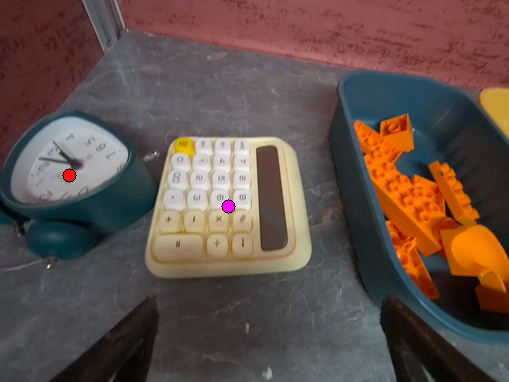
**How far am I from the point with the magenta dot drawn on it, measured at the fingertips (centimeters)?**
10.1 cm.

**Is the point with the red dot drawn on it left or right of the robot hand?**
Left.

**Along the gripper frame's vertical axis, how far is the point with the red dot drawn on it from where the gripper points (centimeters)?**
Up: 1.8 cm.

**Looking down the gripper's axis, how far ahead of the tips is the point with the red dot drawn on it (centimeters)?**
8.1 cm.

